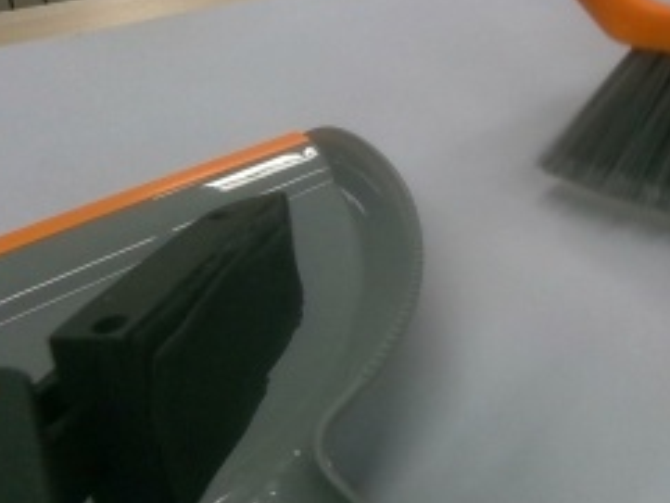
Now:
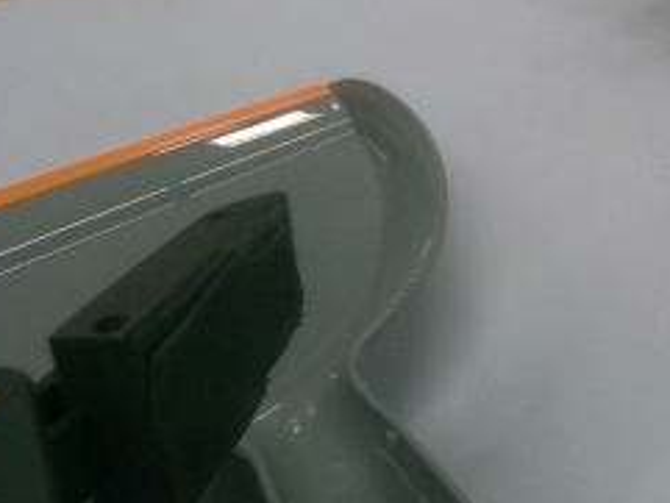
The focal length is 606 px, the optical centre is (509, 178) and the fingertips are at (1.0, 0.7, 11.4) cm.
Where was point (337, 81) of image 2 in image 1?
[315, 129]
